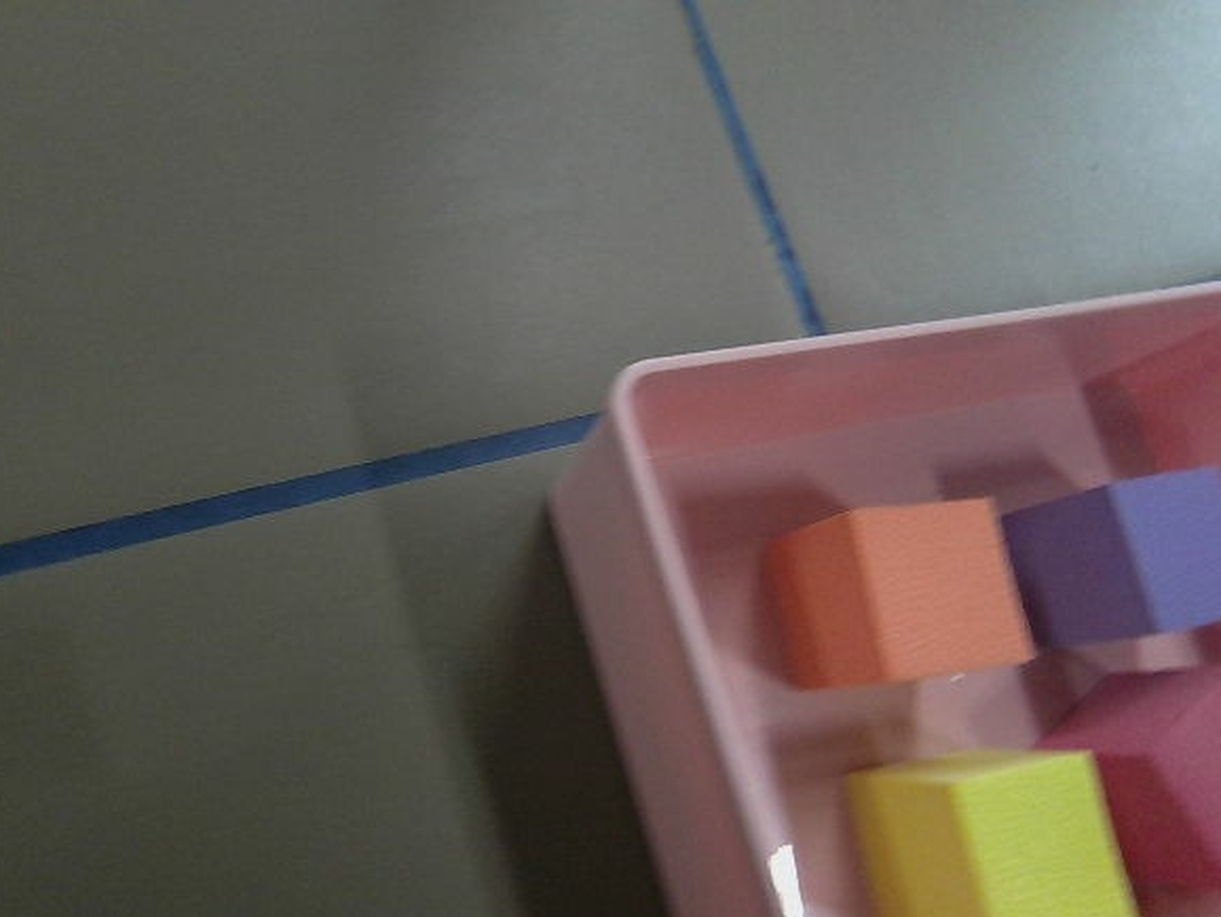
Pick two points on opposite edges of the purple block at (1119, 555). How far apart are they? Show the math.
True size: about 5.9 cm
Opposite edges: (1109, 484), (1132, 634)
Size in pixels = sqrt((1132 - 1109)^2 + (634 - 484)^2) = 152 px
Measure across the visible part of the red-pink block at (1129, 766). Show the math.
True size: about 7.9 cm
Opposite edges: (1129, 675), (1129, 873)
Size in pixels = 873 - 675 = 198 px
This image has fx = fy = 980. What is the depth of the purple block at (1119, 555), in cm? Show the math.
Distance from the camera = focal length * true size / size in pixels = 980 * 5.9 / 152 = 38.0 cm
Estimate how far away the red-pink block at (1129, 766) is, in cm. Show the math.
Distance from the camera = focal length * true size / size in pixels = 980 * 7.9 / 198 = 39.1 cm
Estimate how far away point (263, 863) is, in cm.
31.8
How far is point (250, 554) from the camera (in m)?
0.338
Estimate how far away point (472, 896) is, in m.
0.333
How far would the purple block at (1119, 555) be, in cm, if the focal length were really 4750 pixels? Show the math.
Distance from the camera = focal length * true size / size in pixels = 4750 * 5.9 / 152 = 184.4 cm
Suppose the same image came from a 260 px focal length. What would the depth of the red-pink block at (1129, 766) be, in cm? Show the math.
Distance from the camera = focal length * true size / size in pixels = 260 * 7.9 / 198 = 10.4 cm
